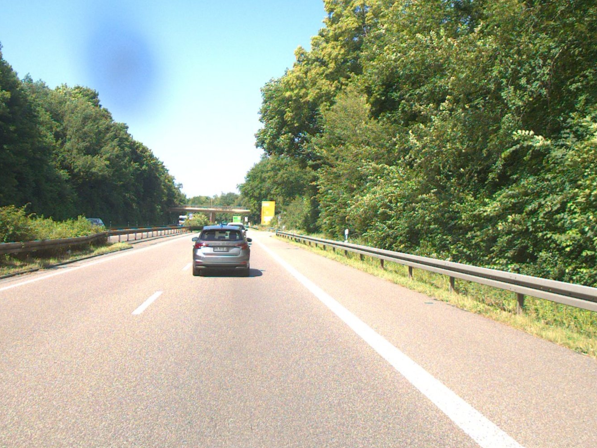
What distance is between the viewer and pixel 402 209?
1091 inches

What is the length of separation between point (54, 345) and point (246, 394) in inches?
141

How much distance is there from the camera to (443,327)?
36.3ft

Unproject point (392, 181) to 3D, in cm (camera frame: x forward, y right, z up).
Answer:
(2845, 364, 157)

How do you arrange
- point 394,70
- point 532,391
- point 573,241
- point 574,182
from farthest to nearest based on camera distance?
point 394,70
point 574,182
point 573,241
point 532,391

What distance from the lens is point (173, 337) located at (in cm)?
978

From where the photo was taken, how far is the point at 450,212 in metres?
20.7

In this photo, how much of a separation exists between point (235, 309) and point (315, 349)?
416cm

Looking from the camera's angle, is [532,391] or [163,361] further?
[163,361]

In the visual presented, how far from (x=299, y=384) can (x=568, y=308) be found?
6956 millimetres

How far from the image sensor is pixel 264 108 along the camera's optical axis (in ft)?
182

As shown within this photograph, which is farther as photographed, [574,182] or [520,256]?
[520,256]

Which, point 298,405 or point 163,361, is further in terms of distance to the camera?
point 163,361

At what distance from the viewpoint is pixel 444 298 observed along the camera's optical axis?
15.4 metres

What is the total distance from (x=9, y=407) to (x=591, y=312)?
9032 millimetres

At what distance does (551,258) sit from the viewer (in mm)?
15781

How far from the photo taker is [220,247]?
2002 centimetres

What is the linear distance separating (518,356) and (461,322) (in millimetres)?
2925

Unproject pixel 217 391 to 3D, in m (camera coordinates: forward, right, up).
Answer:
(6.72, -0.76, -1.48)

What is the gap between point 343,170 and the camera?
3629 centimetres

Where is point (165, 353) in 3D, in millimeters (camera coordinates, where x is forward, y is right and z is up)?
(8564, -1578, -1463)

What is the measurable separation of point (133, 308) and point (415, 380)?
273 inches

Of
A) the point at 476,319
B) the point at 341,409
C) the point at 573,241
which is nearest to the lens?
the point at 341,409
